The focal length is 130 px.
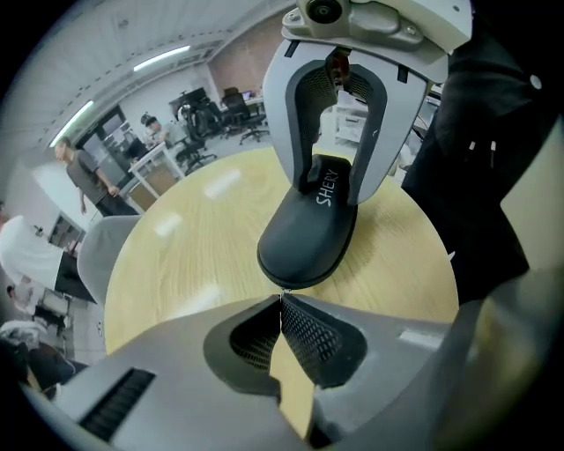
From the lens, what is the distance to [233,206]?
19.8 centimetres

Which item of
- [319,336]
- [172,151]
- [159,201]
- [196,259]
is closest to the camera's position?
[319,336]

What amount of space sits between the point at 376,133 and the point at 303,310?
0.394 ft

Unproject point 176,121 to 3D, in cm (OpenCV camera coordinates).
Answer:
(-185.2, -190.5, 163.0)

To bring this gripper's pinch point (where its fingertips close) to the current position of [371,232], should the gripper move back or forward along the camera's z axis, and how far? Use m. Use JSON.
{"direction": "forward", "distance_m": 0.023}

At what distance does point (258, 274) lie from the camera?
5.15 inches

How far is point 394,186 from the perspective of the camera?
0.164 m

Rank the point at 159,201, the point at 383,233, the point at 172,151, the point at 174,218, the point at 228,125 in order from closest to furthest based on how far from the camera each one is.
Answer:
the point at 383,233 → the point at 174,218 → the point at 159,201 → the point at 172,151 → the point at 228,125

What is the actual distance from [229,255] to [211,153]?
10.694 feet

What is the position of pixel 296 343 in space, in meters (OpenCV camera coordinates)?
(0.011, 0.083, 0.077)

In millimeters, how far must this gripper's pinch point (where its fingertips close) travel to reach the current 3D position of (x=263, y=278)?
31

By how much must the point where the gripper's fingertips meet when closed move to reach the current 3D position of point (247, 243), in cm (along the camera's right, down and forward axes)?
(-4.7, -3.4, 4.5)

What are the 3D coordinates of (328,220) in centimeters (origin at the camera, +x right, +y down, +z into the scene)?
(3.4, -0.5, 9.2)

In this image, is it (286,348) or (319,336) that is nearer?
(319,336)

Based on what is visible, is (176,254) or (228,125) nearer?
(176,254)

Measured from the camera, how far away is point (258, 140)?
240.2 cm

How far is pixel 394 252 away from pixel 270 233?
12.9 cm

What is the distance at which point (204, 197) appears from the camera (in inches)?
9.05

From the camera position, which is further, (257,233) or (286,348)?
(257,233)

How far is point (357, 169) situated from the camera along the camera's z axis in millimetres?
79

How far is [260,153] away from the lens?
0.945ft

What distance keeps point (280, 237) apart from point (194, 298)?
0.127 metres

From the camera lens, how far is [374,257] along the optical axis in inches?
4.60

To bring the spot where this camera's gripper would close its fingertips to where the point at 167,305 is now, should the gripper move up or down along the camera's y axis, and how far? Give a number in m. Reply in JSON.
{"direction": "down", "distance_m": 0.045}

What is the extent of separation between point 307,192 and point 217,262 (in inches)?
5.02

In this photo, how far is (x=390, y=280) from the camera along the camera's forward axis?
0.330 feet
